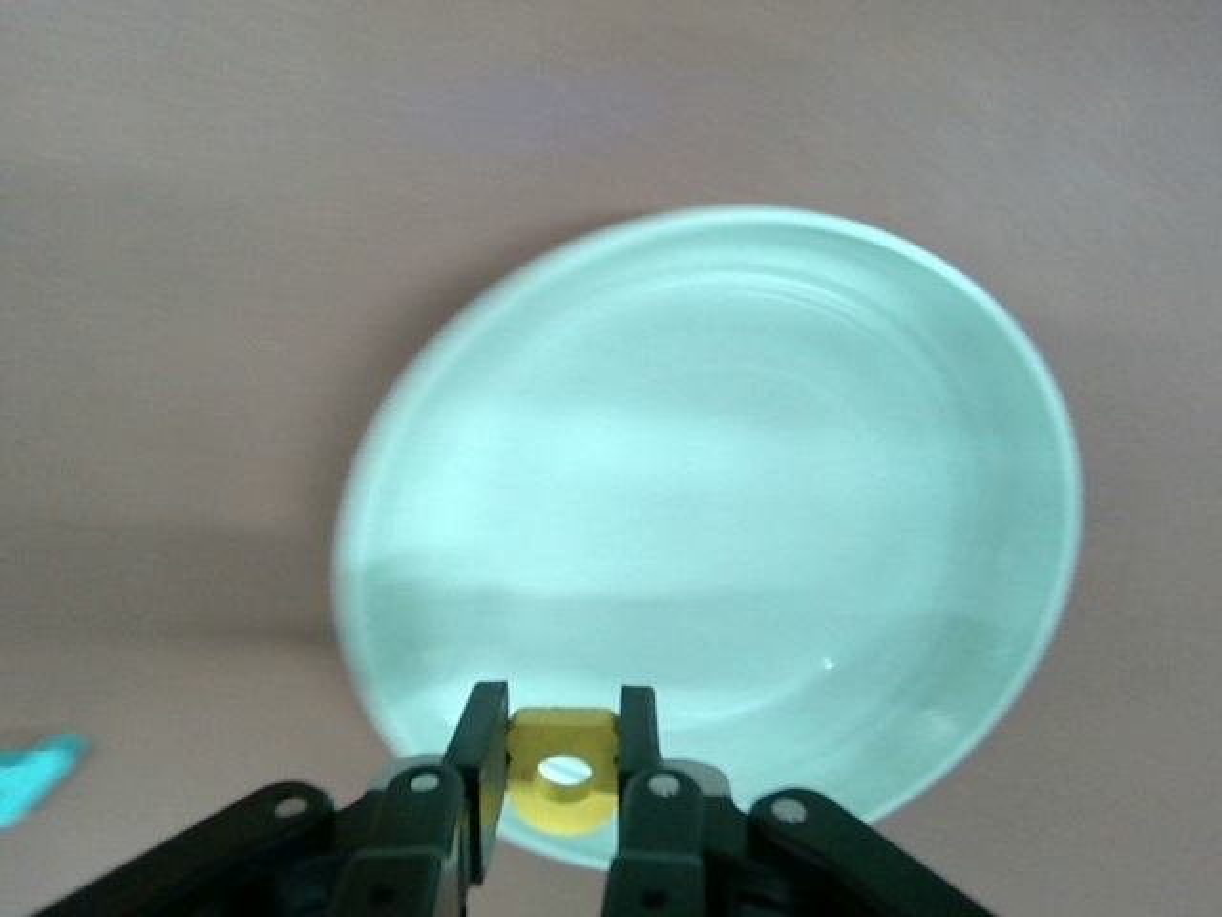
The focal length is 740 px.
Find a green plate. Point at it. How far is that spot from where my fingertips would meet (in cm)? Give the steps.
Where the fingertips would meet: at (567, 730), depth ≈ 16.4 cm
Green plate: at (739, 459), depth ≈ 20.9 cm
Ahead = object depth - fingertip depth = 20.9 - 16.4 = 4.5 cm
Right of the fingertips ≈ 4.6 cm
Down from the fingertips ≈ -6.0 cm
Straight-line distance = √(ahead² + right² + down²) = √(4.5² + 4.6² + (-6.0)²) = 8.8 cm
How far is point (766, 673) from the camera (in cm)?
23.6
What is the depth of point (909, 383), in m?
0.203
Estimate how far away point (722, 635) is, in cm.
22.9
